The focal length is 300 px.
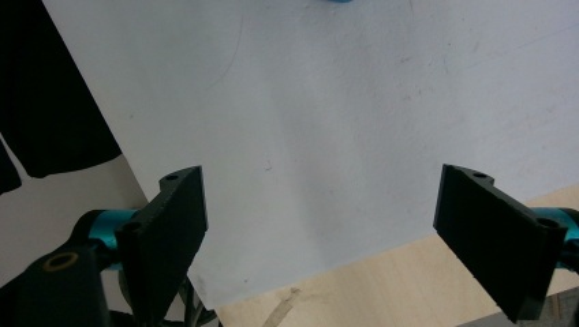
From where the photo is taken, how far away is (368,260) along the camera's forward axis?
274 millimetres

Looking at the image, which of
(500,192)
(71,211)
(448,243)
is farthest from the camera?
(71,211)

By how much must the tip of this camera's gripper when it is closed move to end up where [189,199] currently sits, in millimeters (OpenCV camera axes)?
(-40, 5, -19)

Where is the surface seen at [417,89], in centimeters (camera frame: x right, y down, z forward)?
(9.6, -5.5, 22.1)

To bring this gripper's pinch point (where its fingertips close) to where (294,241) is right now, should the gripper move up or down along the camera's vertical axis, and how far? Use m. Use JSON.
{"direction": "down", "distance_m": 0.059}

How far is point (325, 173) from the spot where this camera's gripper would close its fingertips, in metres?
0.123

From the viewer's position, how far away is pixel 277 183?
0.235m

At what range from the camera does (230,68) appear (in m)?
0.214

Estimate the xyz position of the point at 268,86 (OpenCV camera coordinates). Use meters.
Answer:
(-0.015, -0.056, 0.218)

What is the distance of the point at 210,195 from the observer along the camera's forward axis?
23.5cm

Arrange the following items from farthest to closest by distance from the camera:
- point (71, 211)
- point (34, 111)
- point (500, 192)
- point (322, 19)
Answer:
point (71, 211) → point (34, 111) → point (322, 19) → point (500, 192)

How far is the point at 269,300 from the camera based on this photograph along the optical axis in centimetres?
28.0

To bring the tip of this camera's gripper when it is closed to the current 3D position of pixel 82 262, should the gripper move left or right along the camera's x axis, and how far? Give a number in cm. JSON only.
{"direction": "left", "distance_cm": 5.0}

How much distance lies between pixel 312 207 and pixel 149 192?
0.423 feet

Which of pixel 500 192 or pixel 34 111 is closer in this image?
pixel 500 192

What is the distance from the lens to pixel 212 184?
23.3 centimetres

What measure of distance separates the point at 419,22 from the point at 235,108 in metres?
0.146

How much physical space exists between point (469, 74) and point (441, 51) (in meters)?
0.028

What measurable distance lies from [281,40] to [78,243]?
0.597ft

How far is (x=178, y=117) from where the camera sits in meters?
0.221

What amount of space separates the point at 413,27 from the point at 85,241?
0.750ft

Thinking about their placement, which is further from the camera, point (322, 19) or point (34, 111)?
point (34, 111)

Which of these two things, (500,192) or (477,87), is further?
(477,87)

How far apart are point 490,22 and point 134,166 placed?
0.285 meters

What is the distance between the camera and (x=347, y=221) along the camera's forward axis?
244mm

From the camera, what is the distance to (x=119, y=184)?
3.087ft

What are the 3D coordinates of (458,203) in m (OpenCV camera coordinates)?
(0.054, 0.013, 0.095)
